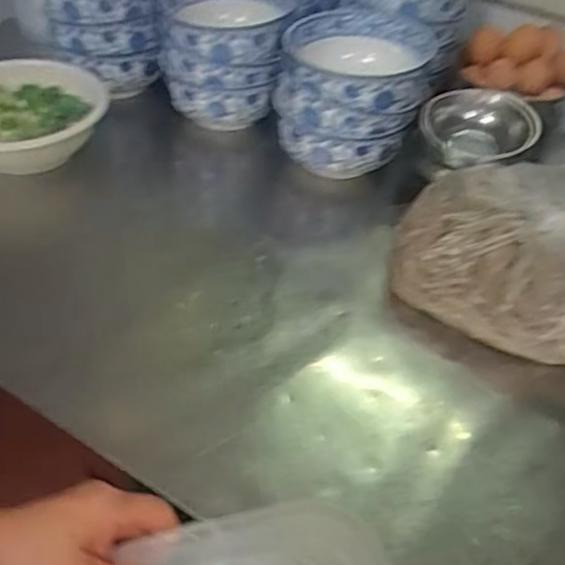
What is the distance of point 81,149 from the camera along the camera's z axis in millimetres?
750

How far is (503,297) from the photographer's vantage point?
1.956 ft

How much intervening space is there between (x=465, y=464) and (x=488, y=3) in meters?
0.605

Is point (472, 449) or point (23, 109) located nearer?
point (472, 449)

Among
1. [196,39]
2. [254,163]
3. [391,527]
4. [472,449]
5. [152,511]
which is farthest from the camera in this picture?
[254,163]

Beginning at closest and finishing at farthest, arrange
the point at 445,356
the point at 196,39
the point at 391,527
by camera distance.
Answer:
the point at 391,527
the point at 445,356
the point at 196,39

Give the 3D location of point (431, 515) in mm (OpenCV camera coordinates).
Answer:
(120, 188, 484)

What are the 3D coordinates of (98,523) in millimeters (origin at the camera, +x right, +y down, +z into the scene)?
(-98, 128, 312)

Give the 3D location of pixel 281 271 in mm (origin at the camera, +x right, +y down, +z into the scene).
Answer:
(-2, -10, 679)

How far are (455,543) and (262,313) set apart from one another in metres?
0.283

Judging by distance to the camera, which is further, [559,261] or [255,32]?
[255,32]

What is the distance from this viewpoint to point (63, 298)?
62.7cm

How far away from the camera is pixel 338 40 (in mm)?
795

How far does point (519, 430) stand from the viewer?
560mm

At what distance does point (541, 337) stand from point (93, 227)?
1.790 ft

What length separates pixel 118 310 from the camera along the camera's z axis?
2.022ft

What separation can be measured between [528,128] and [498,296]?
25.4 centimetres

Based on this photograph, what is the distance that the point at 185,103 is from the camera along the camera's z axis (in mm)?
823

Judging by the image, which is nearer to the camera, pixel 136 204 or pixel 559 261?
pixel 559 261

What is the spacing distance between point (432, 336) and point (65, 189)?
48.5 cm

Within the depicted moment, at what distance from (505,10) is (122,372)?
66.8cm

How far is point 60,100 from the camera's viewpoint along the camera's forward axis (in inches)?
32.14

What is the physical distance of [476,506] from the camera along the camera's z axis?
497mm
